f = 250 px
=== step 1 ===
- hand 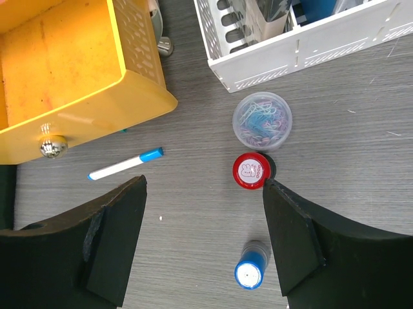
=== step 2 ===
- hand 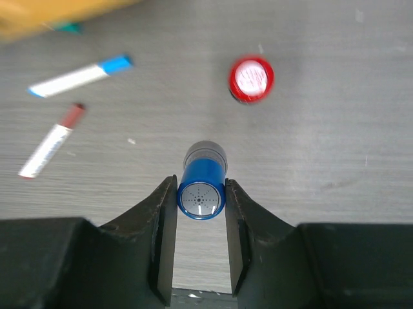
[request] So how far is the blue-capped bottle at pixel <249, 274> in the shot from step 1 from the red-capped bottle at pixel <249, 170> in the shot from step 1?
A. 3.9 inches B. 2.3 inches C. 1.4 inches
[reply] A. 3.9 inches
